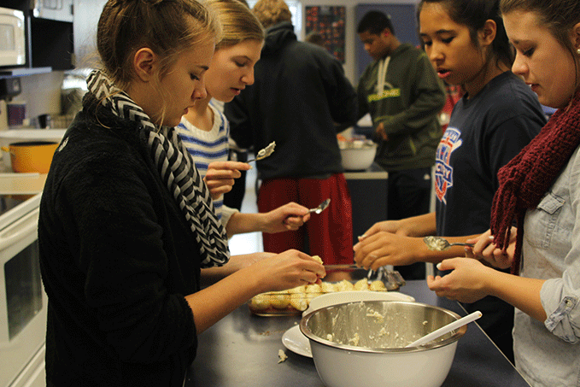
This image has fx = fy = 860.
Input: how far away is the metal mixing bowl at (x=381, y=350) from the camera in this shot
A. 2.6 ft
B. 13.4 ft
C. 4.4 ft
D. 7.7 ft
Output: C
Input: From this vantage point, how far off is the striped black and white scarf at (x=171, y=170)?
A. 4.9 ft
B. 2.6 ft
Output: A
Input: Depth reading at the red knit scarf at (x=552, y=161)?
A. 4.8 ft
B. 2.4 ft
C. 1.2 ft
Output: A
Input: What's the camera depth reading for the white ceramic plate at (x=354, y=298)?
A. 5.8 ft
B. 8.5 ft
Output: A
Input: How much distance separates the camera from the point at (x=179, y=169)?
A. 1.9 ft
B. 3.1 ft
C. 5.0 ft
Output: C
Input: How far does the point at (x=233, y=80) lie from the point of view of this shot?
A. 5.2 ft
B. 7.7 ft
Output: B
